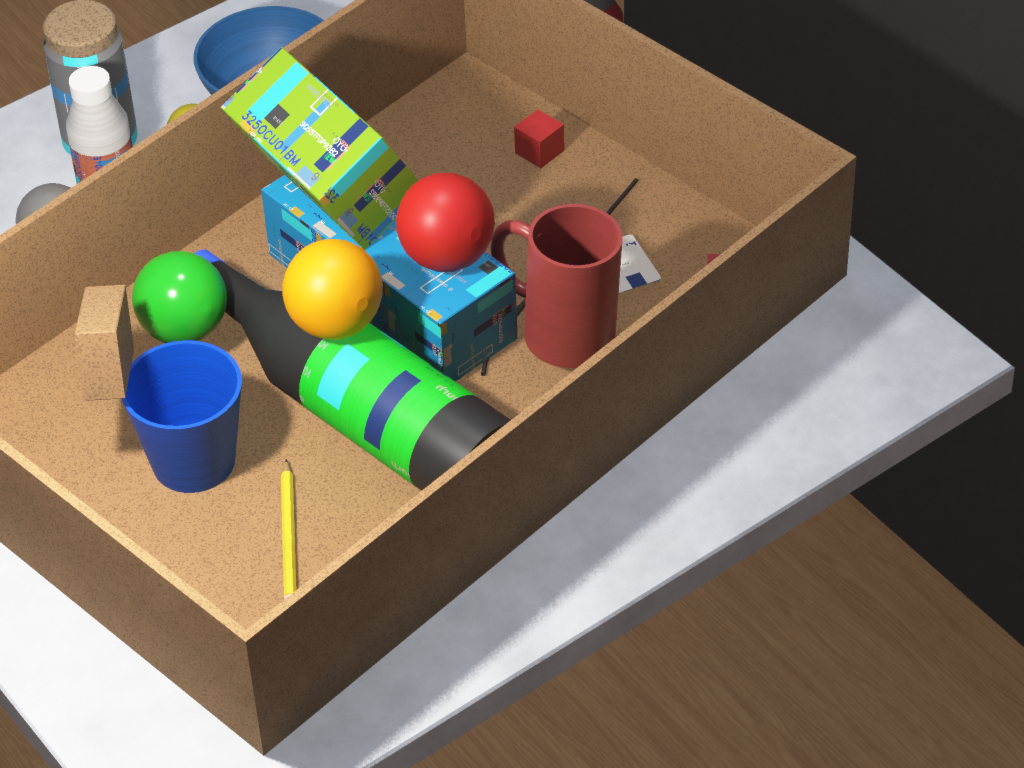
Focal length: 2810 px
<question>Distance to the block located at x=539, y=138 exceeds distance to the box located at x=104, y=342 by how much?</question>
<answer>1.0 ft.</answer>
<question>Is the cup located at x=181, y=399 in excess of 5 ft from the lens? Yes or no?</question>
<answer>Yes.</answer>
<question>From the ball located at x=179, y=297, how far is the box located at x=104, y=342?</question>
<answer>0.4 ft.</answer>
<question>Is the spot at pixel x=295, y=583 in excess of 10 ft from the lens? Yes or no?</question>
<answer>No.</answer>
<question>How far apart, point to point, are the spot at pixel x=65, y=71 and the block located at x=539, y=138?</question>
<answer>1.2 ft.</answer>
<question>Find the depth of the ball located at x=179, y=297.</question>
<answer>6.6 ft.</answer>
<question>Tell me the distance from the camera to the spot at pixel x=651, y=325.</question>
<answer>6.3 ft.</answer>
